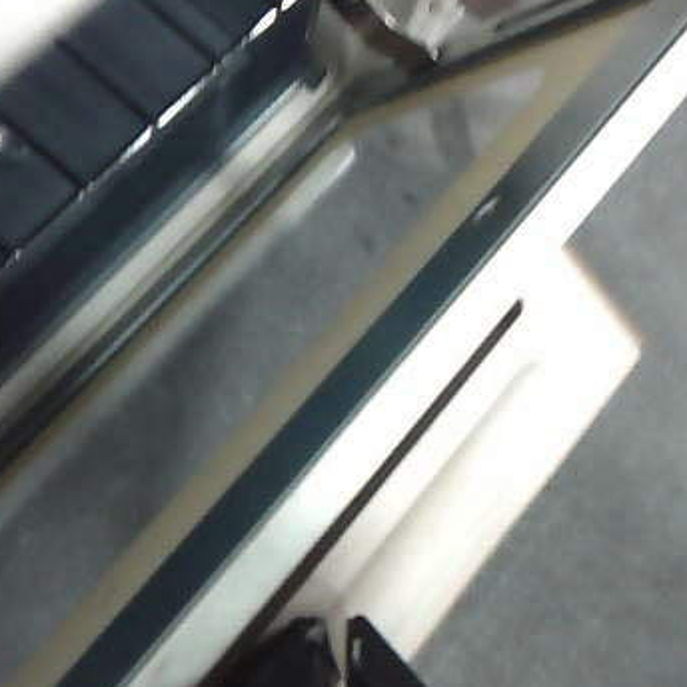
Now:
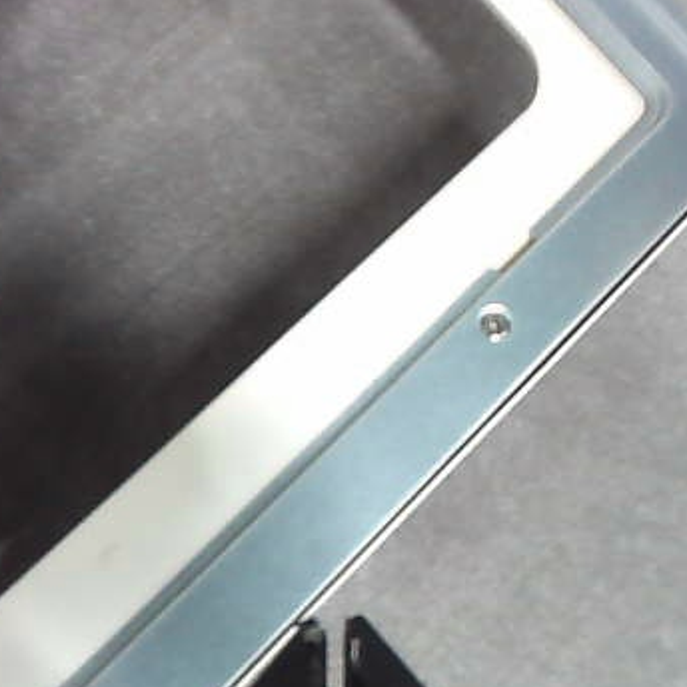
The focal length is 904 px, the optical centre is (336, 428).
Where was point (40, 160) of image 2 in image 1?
hidden
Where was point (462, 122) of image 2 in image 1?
hidden
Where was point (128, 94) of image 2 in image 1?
hidden
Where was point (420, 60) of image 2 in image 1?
hidden
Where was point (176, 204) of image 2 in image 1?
hidden
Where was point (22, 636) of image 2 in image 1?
out of view
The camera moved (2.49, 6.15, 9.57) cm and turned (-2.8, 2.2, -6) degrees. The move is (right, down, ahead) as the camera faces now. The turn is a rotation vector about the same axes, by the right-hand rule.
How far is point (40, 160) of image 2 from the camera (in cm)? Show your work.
Same point in image 1: hidden, so can't triangulate
Depth by eye ~ 21.1 cm
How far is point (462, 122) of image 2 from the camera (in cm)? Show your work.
Same point in image 1: hidden, so can't triangulate
Depth by eye ~ 23.7 cm
